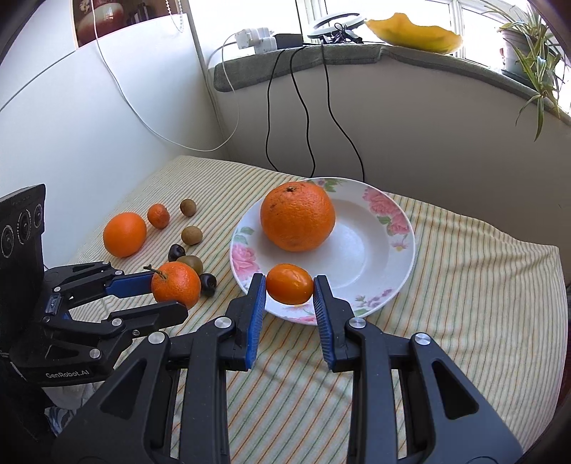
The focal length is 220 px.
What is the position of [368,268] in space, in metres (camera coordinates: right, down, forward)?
(0.077, 0.041, 0.194)

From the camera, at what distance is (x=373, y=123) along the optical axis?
0.358 meters

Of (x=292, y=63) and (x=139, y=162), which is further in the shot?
(x=139, y=162)

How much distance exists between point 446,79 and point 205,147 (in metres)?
0.608

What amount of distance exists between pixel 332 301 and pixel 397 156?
0.387 m

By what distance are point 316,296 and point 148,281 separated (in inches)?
5.02

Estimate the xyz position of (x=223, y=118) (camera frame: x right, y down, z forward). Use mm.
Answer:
(-177, -302, 553)

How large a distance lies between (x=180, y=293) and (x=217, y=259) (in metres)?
0.124

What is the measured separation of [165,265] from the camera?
131 mm

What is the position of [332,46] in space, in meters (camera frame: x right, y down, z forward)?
(0.081, -0.321, 0.292)

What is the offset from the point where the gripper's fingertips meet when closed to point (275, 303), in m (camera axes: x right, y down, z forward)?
(-0.010, 0.025, 0.039)

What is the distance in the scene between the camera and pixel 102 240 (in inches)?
12.48

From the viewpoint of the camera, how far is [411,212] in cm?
24.2

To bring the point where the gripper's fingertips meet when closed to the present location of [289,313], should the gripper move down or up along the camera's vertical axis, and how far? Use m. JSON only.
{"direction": "down", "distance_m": 0.030}

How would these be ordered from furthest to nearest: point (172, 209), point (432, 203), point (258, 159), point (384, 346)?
point (258, 159), point (432, 203), point (172, 209), point (384, 346)

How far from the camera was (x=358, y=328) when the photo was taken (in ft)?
0.237

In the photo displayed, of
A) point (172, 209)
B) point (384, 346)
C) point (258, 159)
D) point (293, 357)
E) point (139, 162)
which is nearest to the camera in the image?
point (384, 346)

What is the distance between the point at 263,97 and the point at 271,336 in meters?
0.459

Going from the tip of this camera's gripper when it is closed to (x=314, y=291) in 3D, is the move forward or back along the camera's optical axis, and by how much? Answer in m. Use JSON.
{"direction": "back", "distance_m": 0.019}

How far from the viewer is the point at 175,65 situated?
396 millimetres

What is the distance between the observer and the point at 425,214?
235 millimetres

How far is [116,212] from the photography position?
0.380 metres

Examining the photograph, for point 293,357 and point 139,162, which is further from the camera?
point 139,162

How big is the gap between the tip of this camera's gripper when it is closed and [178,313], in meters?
0.072

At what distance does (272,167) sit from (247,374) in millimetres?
498

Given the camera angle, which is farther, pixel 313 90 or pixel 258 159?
pixel 258 159

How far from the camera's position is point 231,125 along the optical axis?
55.3cm
